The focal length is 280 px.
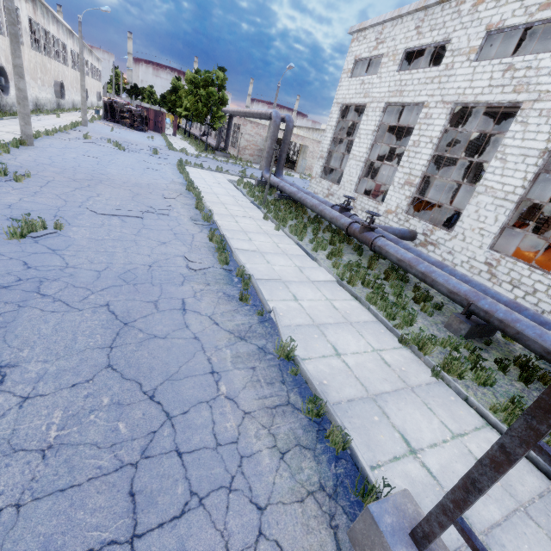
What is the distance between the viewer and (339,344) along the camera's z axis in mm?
5949

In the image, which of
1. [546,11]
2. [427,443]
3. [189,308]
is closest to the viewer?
[427,443]

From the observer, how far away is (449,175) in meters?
27.8

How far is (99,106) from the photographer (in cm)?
6544

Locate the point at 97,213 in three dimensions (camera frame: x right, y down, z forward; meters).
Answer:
(-5.80, -2.04, 8.98)

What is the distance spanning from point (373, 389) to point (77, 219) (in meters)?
9.20

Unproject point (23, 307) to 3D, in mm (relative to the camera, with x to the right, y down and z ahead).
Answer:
(-4270, 547, 4672)

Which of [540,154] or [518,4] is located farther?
[518,4]

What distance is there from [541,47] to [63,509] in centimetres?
2263

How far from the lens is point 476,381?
19.5 feet

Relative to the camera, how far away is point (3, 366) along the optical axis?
3.68 meters

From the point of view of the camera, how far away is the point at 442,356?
654cm

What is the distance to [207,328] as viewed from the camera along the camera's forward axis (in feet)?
17.6

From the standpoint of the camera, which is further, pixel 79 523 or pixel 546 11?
pixel 546 11

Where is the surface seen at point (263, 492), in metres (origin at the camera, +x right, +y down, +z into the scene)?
(-0.13, 2.46, 3.13)

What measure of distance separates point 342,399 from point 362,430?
22.3 inches

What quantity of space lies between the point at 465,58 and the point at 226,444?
55.1ft

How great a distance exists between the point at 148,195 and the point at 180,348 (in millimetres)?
9731

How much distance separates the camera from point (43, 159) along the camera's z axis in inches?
520

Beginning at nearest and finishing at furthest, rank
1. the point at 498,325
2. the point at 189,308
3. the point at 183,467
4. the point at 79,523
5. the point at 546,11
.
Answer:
the point at 79,523 → the point at 183,467 → the point at 189,308 → the point at 498,325 → the point at 546,11

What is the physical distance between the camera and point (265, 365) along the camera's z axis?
487cm

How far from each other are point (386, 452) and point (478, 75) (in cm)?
1486

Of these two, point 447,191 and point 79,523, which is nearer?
point 79,523
